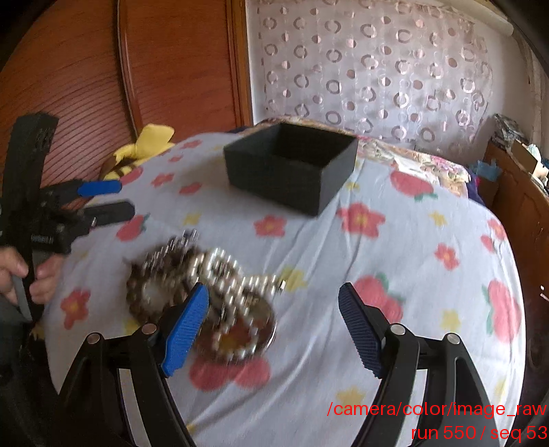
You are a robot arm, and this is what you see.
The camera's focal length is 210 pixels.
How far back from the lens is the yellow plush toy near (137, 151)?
575mm
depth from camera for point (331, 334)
131mm
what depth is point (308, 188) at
196mm
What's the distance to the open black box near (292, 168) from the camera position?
192mm
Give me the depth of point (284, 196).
221mm
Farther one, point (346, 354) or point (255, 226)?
Point (255, 226)
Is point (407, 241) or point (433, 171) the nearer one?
Point (407, 241)
